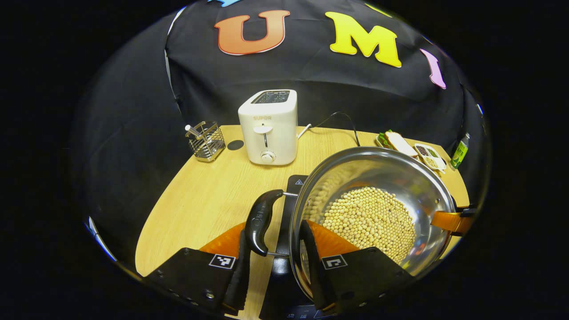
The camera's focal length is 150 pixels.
depth of point (183, 94)
Answer: 45.5 cm.
depth of point (354, 150)
Answer: 19.4 cm.
depth of point (298, 154)
Answer: 38.6 cm.
depth of point (283, 130)
Answer: 27.4 cm.
depth of point (247, 158)
Answer: 37.1 cm.
depth of point (245, 258)
Answer: 7.7 cm.
Using depth, how far is point (183, 94) from point (245, 258)?
Answer: 70.8 cm.
How far from the camera would you say point (343, 202) is?
Answer: 20.3 cm.
